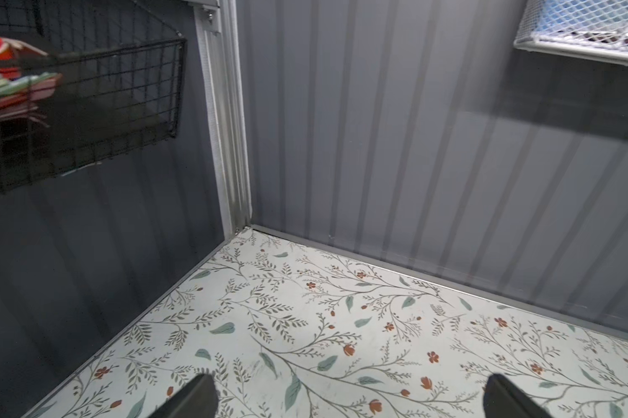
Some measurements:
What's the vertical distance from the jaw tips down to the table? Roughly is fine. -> Approx. 247 millimetres
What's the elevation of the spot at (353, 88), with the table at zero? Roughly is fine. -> Approx. 271 millimetres
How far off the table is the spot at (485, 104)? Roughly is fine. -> Approx. 281 millimetres
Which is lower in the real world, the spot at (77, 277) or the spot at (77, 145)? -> The spot at (77, 277)
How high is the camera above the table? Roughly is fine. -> Approx. 341 millimetres
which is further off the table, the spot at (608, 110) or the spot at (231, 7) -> The spot at (231, 7)
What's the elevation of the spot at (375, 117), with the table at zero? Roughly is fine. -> Approx. 238 millimetres
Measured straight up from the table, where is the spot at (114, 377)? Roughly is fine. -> Approx. 0 millimetres
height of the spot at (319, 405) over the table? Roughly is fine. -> Approx. 0 millimetres
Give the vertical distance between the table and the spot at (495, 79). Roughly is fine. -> Approx. 312 millimetres
